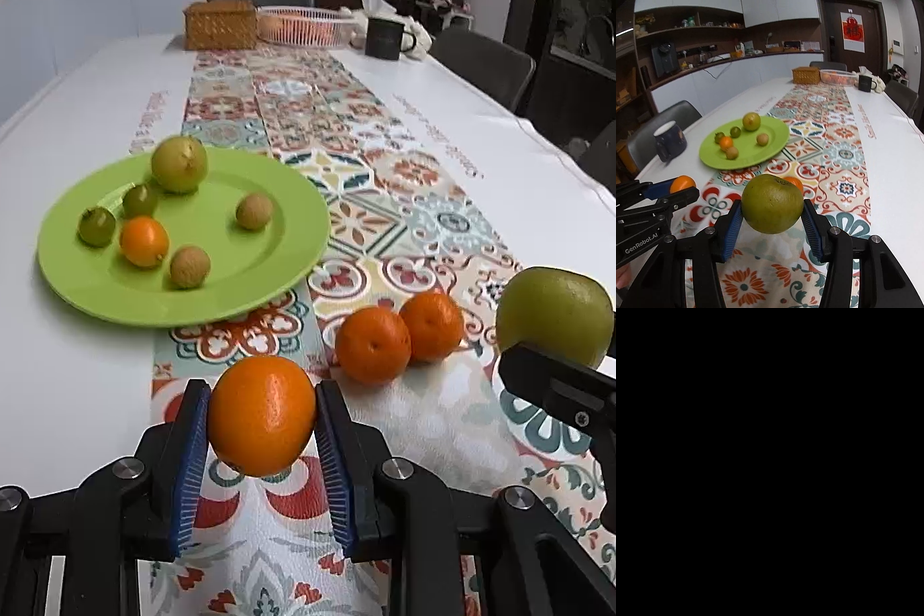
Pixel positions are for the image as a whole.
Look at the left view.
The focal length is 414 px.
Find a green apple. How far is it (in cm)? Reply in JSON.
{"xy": [177, 164], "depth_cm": 31.6}
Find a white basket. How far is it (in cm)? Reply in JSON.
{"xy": [304, 26], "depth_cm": 80.5}
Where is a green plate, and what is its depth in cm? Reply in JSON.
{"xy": [267, 260], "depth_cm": 27.4}
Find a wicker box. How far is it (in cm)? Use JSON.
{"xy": [220, 24], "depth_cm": 75.8}
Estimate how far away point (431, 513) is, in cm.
6.1
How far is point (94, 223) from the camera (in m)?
0.279
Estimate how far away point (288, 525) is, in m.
0.166
